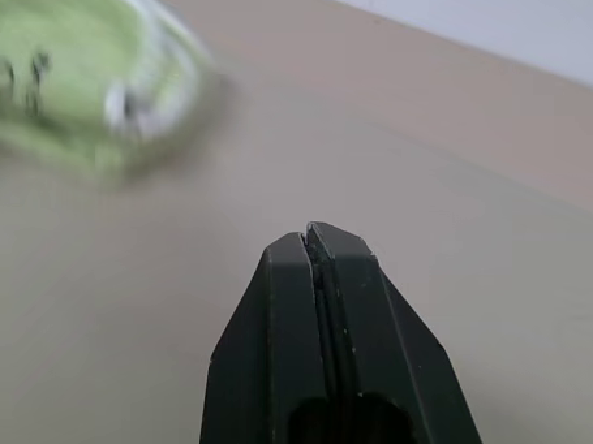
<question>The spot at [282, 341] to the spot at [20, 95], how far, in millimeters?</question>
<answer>The spot at [282, 341] and the spot at [20, 95] are 242 mm apart.</answer>
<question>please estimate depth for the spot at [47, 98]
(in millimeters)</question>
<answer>In camera coordinates, the spot at [47, 98] has a depth of 248 mm.</answer>
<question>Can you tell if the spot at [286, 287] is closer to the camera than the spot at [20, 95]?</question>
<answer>yes</answer>
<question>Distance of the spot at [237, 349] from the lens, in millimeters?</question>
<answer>From the viewpoint of this photo, the spot at [237, 349] is 66 mm away.</answer>
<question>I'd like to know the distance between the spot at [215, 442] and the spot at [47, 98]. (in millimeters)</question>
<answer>A string stretched from the spot at [215, 442] to the spot at [47, 98] would measure 239 mm.</answer>
